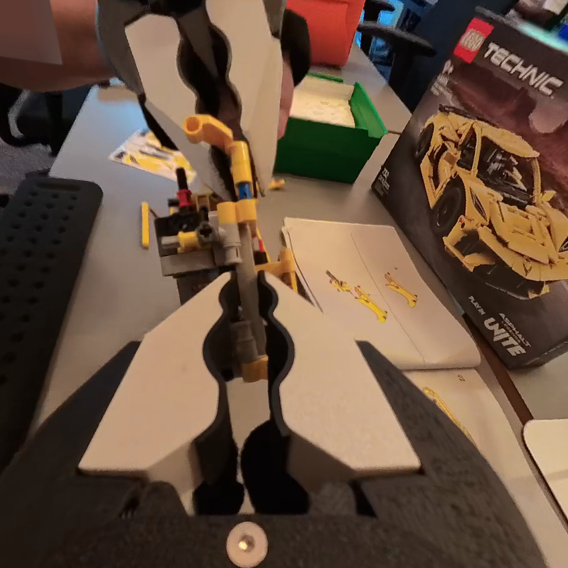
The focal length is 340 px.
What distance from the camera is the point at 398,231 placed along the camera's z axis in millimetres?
597

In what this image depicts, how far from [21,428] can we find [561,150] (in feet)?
1.905

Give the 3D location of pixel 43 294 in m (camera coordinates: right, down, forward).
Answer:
(-0.246, 0.012, 0.323)

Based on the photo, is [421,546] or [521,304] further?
[521,304]

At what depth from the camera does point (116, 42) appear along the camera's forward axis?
166 mm

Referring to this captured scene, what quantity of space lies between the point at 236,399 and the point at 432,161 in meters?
0.449

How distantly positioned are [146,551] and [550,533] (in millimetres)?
423

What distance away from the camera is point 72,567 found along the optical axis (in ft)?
0.136

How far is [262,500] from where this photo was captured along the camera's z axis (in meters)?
0.268

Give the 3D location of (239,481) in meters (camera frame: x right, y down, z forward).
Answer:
(-0.040, 0.171, 0.277)

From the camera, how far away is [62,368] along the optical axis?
0.298m

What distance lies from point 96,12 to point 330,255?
0.359 meters

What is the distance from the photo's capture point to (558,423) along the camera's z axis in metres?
0.405

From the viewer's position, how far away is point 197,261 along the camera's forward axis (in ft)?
0.460

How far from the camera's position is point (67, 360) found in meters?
0.304

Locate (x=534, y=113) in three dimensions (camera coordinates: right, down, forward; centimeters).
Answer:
(27.2, -18.4, 42.3)

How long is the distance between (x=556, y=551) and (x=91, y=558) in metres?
0.425

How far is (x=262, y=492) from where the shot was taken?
0.272 m

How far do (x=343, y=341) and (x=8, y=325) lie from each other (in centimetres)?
33.7
